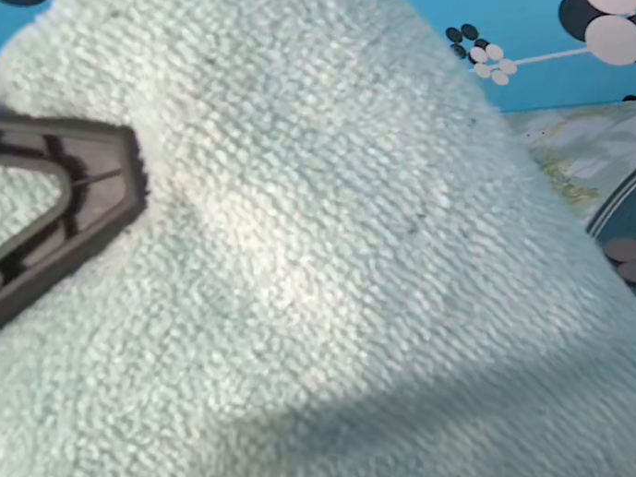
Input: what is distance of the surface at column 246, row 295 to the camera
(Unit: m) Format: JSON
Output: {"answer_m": 0.123}
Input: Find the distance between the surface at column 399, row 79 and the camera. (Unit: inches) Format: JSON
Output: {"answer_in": 4.6}
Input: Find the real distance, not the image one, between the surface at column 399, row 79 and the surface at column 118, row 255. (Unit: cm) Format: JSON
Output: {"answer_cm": 6.3}
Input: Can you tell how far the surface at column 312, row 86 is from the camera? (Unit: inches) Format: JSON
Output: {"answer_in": 4.6}
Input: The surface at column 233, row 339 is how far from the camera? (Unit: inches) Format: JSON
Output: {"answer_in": 4.9}
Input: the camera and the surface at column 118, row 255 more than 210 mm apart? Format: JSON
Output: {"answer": false}
